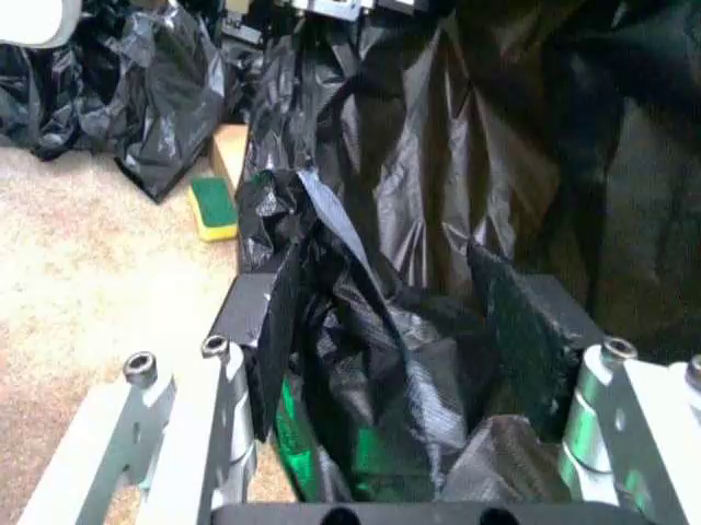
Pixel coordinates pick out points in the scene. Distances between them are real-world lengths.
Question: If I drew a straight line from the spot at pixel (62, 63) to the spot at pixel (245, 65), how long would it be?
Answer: 13.3 inches.

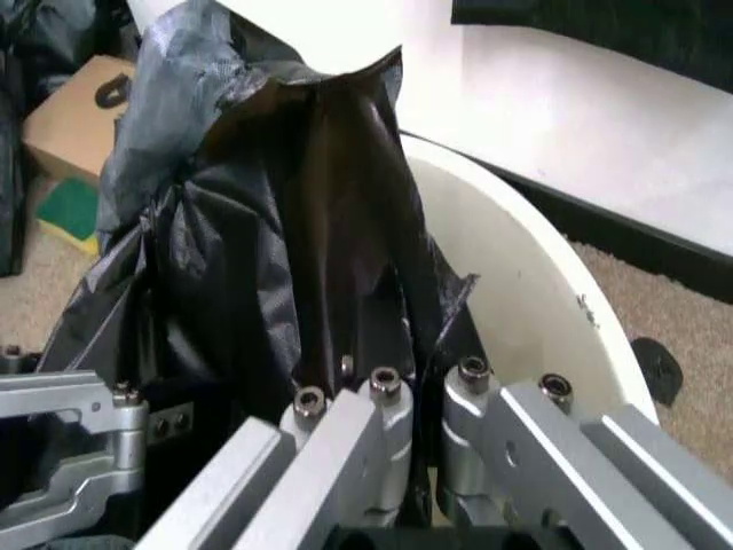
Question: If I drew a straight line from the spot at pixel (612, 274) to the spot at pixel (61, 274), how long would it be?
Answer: 29.5 inches.

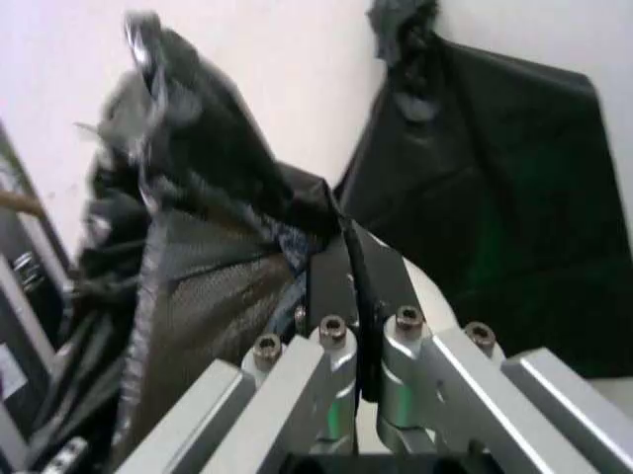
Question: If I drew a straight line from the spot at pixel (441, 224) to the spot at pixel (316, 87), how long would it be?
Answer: 8.3 inches.

